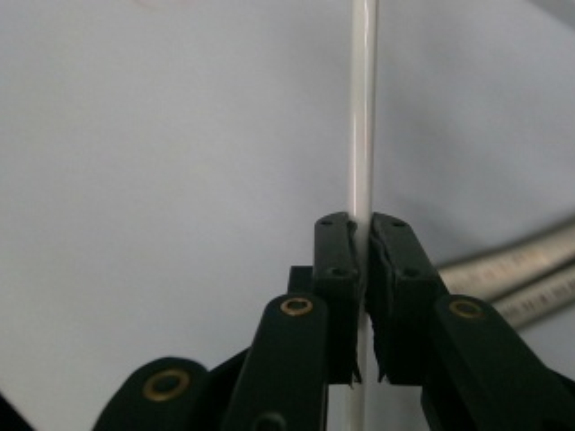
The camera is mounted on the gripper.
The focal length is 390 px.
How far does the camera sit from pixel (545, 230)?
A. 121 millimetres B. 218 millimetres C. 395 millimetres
A
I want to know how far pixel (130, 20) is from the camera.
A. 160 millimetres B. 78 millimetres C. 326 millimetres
A
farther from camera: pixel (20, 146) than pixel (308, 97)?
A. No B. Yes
B
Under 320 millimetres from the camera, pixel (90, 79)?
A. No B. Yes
B
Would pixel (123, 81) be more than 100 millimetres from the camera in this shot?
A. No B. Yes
B
